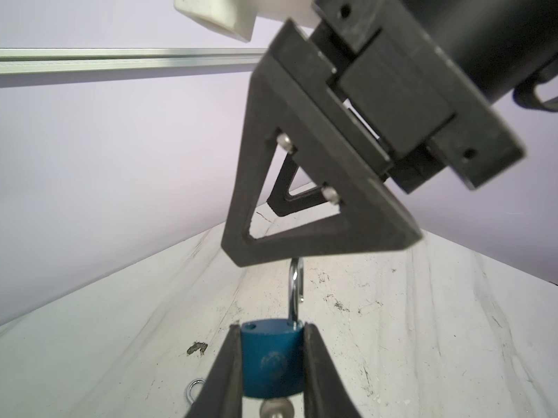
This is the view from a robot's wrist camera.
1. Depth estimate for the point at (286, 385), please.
It's 8.7 cm away.
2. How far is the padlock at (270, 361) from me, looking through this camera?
The padlock at (270, 361) sits about 8.7 cm away.
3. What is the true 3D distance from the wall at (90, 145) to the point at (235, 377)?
approx 52.3 cm
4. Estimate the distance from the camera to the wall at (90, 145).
Estimated at 43.4 cm.
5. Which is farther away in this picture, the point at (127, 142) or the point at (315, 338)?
The point at (127, 142) lies farther out.
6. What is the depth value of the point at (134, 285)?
Somewhere near 48.6 cm.
